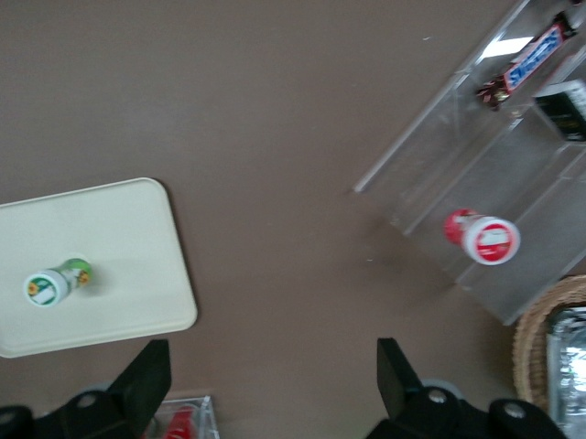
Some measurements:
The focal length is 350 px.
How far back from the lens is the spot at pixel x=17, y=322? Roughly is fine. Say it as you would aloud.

Six hundred twenty-two millimetres.

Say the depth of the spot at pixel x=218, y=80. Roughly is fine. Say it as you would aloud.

Five hundred thirty-five millimetres.

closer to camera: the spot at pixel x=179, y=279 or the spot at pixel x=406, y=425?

The spot at pixel x=406, y=425.

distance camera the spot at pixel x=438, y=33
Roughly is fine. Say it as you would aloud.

Five hundred fourteen millimetres.

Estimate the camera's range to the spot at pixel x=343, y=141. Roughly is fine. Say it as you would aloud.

Five hundred forty-eight millimetres.

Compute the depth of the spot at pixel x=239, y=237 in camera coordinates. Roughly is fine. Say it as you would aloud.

Five hundred eighty-three millimetres.

